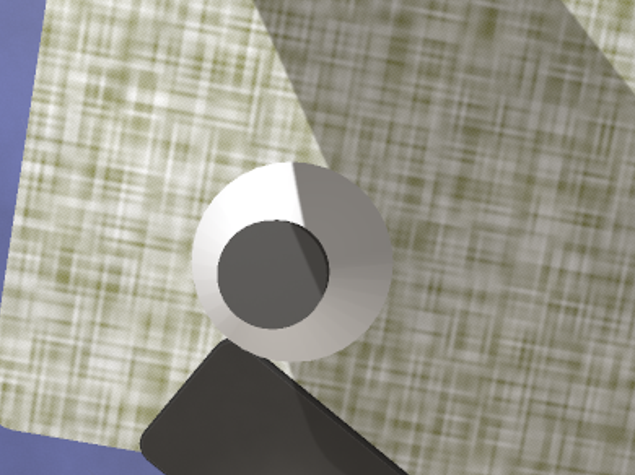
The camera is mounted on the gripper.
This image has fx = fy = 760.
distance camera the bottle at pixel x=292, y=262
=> Its depth is about 20.9 cm.
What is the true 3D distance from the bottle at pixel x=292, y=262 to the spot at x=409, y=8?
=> ~21.3 cm
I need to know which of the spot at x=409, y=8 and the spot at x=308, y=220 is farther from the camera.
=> the spot at x=409, y=8
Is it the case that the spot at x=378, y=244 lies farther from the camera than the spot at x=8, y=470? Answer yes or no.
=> No.
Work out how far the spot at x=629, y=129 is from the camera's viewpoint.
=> It's roughly 37.1 cm from the lens.
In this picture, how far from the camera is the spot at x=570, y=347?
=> 37.6 cm, roughly.
